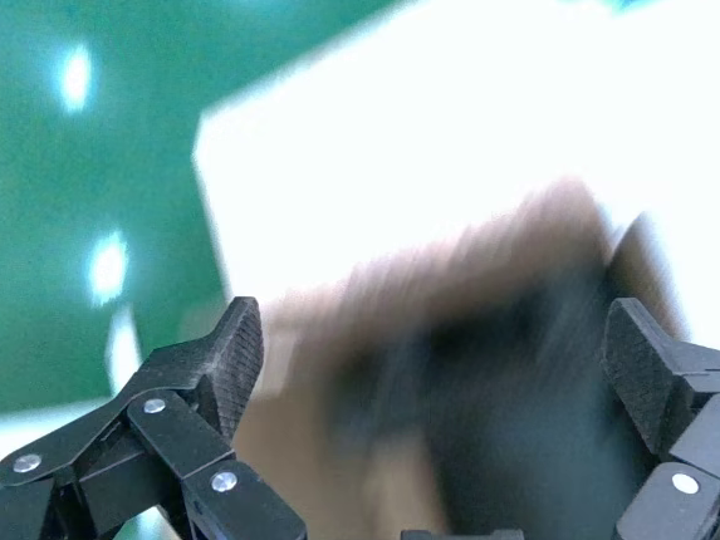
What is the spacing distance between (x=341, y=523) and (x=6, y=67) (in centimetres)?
62.0

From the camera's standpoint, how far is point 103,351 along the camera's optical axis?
0.625 m

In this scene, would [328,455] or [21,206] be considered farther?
[21,206]

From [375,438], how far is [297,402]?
0.230 ft

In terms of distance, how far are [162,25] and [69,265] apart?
0.280m

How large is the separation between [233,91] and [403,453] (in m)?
0.368

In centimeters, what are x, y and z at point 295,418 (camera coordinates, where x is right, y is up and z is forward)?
(-5.0, -11.8, 43.2)

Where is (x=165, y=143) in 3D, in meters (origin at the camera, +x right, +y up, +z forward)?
(-0.195, 0.127, 0.570)

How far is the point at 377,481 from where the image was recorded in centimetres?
45.3

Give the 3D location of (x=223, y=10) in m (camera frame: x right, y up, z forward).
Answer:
(-0.129, 0.246, 0.536)

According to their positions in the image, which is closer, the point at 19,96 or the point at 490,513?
the point at 490,513

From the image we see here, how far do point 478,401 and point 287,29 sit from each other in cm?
36.9

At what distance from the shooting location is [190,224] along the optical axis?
56.4 cm

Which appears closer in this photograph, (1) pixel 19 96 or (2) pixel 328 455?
(2) pixel 328 455

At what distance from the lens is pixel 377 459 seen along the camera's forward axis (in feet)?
1.473

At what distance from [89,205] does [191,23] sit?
0.223 meters

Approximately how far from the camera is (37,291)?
0.659 meters

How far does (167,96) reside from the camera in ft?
1.856

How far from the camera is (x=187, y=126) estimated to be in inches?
21.97

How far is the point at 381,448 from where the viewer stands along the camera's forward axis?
445mm

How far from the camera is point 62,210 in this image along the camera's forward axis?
2.082ft
